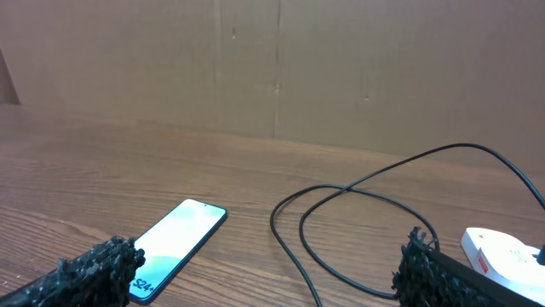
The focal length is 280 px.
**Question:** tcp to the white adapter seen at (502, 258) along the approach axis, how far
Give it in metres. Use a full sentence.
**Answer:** The white adapter seen at (502, 258) lies ahead of the gripper tips, along the gripper axis, by 0.130 m.

